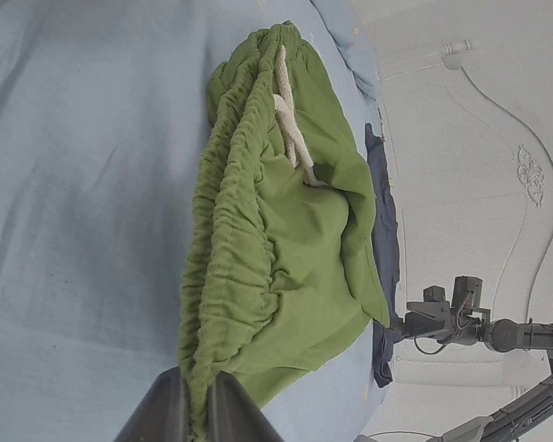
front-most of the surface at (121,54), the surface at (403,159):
The surface at (121,54).
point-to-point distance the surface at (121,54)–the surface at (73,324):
124 mm.
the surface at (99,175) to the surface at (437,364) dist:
1071 mm.
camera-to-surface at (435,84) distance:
1148 mm.
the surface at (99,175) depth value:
93 mm.
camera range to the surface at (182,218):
132 mm.
